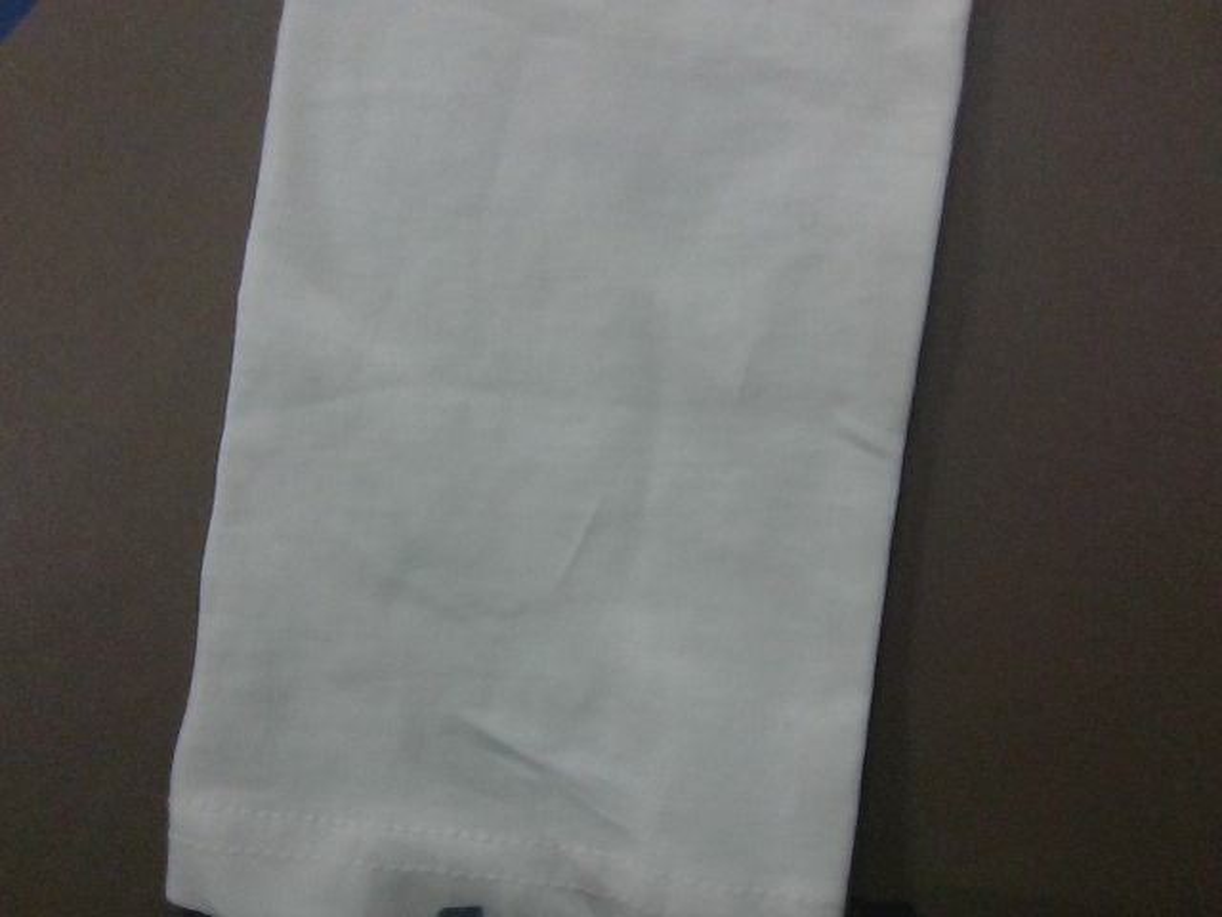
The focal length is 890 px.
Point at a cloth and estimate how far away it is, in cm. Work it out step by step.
Pixel: (592, 256)
Endpoints: (228, 407), (891, 500)
Span in the image = √((891 - 228)² + (500 - 407)²) = 669 px
Physical span ≈ 12.3 cm
Distance = focal length × physical span / span in the image = 890 × 12.3 / 669 = 16.4 cm
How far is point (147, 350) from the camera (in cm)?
17.0
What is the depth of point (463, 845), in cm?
15.7
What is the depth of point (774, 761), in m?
0.152
